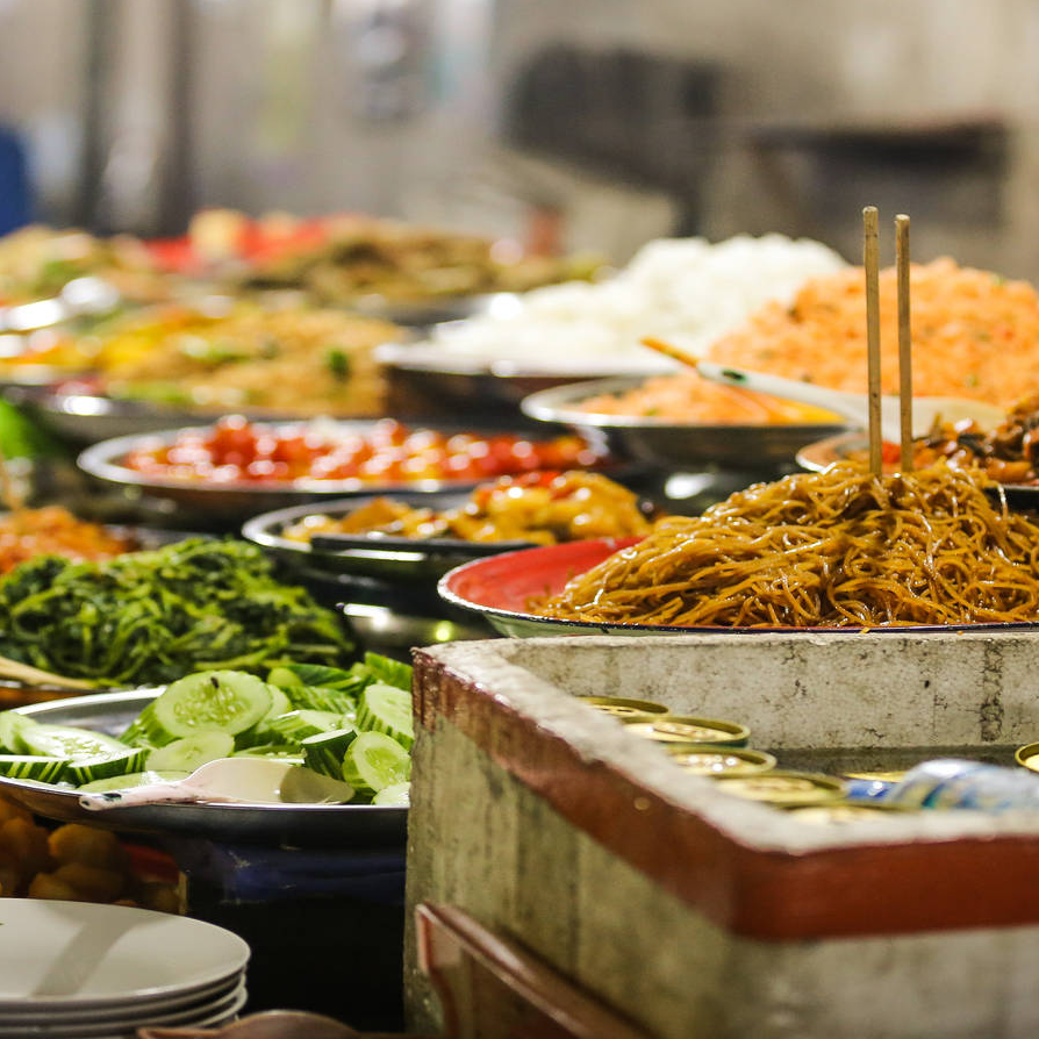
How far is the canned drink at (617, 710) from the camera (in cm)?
169.4
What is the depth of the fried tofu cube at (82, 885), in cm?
210.2
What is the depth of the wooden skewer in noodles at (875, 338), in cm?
203.7
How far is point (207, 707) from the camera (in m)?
2.223
